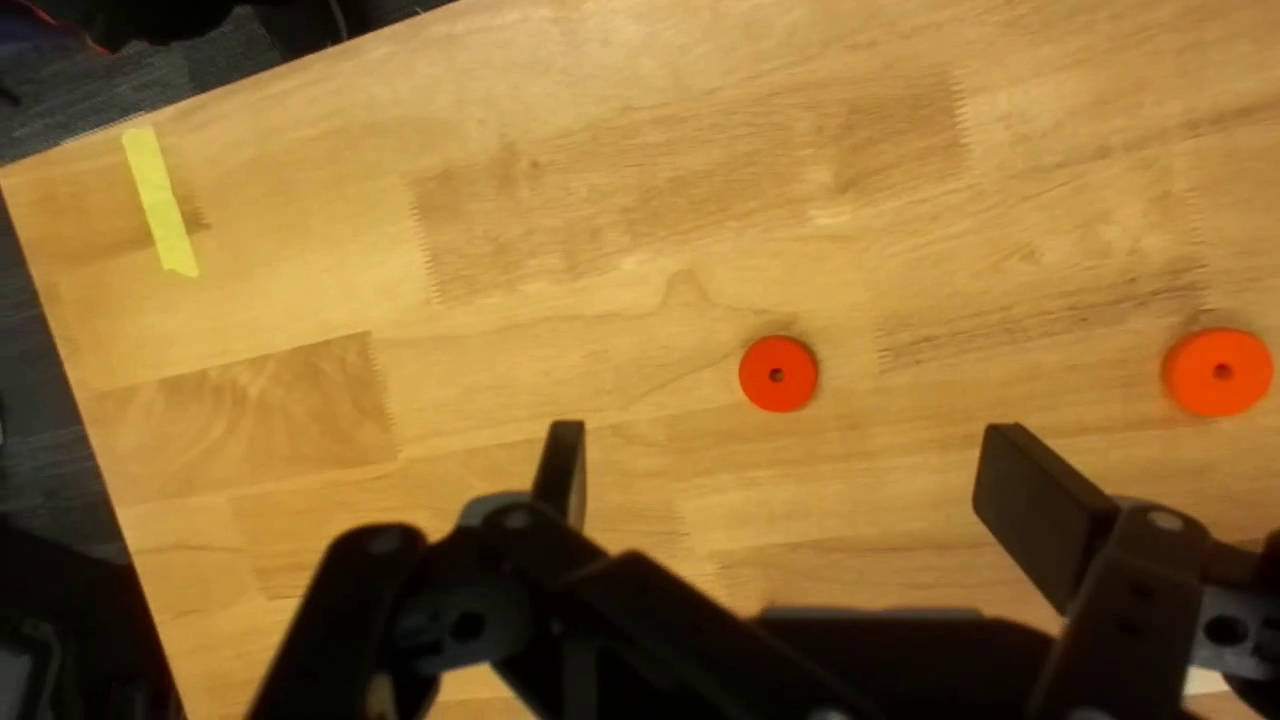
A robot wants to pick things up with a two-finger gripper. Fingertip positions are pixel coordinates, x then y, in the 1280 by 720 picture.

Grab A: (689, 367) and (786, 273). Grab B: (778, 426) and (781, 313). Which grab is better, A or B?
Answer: B

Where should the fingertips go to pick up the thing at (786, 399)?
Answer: [[723, 349], [835, 392]]

